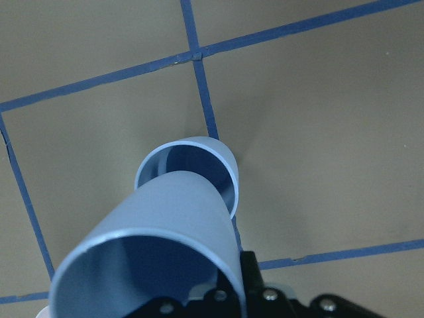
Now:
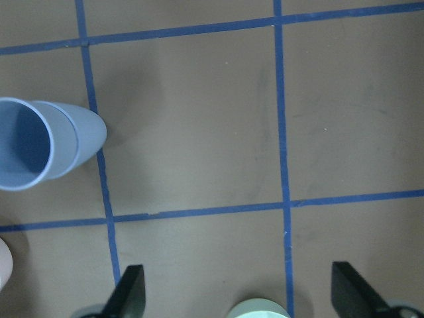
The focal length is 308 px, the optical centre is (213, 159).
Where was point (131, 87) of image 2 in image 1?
[259, 102]
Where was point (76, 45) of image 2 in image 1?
[187, 60]
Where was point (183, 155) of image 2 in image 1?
[333, 181]
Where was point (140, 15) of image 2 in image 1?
[265, 9]
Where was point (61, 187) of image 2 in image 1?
hidden
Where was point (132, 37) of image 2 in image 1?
[256, 39]
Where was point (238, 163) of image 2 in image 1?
[410, 185]
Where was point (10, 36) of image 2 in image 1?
[109, 61]
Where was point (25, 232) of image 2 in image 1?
hidden
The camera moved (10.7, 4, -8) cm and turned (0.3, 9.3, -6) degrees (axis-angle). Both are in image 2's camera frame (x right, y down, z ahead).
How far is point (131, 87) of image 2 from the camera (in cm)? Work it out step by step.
Same point in image 1: (259, 102)
Lens distortion: small
With the camera's turn undone = (259, 102) rotated by (-0.3, -9.3, 6) degrees = (214, 107)
Parallax in x = 214 - 131 = 83 px
Pixels from centre = 214 - 213 = 1 px
Depth = (focal length × move right - pixels from centre × move ahead) / parallax = (308 × 10.7 - 1 × (-8)) / 83 = (3295.6 - (-8)) / 83 = 3303.6 / 83 = 39.8 cm
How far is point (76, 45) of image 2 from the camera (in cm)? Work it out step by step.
Same point in image 1: (187, 60)
Lens distortion: small
With the camera's turn undone = (187, 60) rotated by (-0.3, -9.3, 6) degrees = (146, 54)
Parallax in x = 146 - 76 = 70 px
Pixels from centre = 146 - 213 = -67 px
Depth = (focal length × move right - pixels from centre × move ahead) / parallax = (308 × 10.7 - (-67) × (-8)) / 70 = (3295.6 - 536) / 70 = 2759.6 / 70 = 39.4 cm
